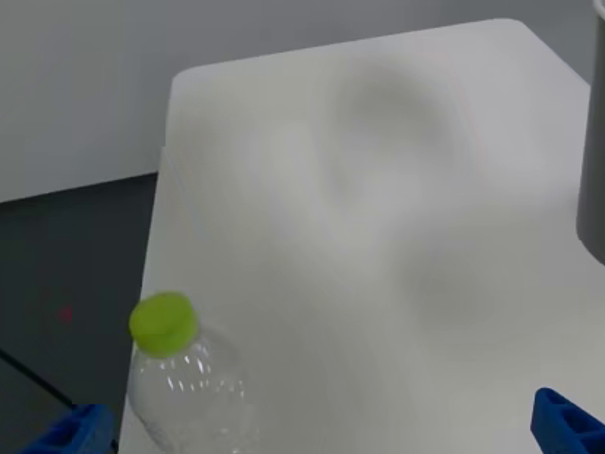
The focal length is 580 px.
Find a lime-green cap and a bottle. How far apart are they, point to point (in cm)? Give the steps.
Lime-green cap: pixel (161, 322), depth ≈ 27.4 cm
Bottle: pixel (194, 394), depth ≈ 28.6 cm
Difference across the image ≈ 3.9 cm
Depth difference = 28.6 - 27.4 = 1.2 cm
Straight-line distance = sqrt(difference across the image^2 + depth difference^2) = sqrt(3.9^2 + 1.2^2) = 4.1 cm
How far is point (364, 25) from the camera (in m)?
1.868
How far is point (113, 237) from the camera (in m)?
1.893
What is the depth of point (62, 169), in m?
2.011
